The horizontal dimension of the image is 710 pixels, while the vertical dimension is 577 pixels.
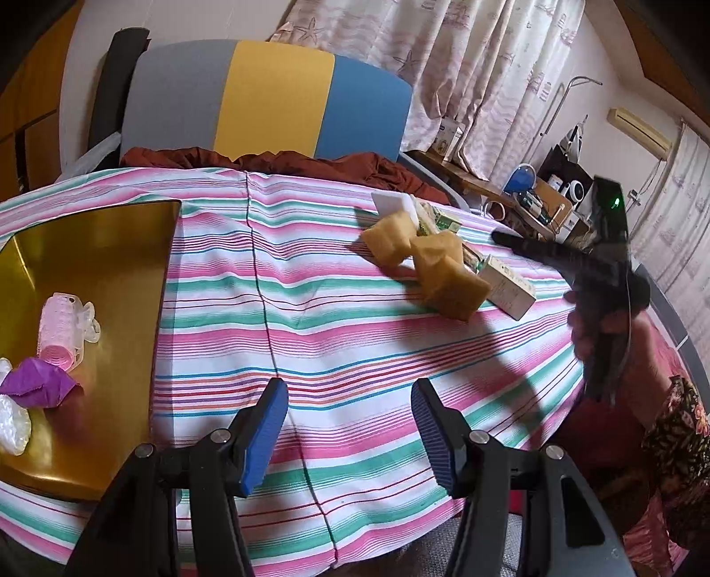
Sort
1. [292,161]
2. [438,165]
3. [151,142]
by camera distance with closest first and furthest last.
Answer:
[292,161]
[151,142]
[438,165]

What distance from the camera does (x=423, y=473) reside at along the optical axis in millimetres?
177

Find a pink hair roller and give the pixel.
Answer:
(62,329)

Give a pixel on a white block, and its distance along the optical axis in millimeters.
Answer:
(395, 202), 391 millimeters

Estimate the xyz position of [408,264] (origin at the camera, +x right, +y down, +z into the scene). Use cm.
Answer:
(8.4, -6.4, 37.8)

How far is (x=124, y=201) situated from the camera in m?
0.28

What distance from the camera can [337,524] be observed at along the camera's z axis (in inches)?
5.42

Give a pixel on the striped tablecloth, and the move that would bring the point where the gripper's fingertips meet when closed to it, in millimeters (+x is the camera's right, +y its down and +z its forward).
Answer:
(311, 284), offset (-39, -61, 155)

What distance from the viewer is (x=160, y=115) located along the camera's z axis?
1.950ft

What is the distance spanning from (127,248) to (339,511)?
1.105 feet

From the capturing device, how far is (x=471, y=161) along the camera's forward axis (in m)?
1.28

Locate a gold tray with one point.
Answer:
[111,249]

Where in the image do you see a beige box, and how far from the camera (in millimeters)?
(510, 286), 360 millimeters

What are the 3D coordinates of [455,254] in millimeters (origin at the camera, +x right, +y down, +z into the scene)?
(131, -68, 313)

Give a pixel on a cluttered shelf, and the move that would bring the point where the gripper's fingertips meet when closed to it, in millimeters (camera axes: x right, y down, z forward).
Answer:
(546, 195), offset (1716, -1021, 1624)

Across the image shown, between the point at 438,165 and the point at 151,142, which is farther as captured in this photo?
the point at 438,165

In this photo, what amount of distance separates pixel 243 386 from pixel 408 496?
14.6 centimetres

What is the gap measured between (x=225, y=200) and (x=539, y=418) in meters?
0.51

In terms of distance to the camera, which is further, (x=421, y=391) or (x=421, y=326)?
(x=421, y=326)

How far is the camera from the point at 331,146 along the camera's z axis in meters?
0.93

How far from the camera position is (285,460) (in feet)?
0.52

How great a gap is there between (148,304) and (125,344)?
48 mm

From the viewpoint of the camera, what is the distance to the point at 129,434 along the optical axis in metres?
0.13
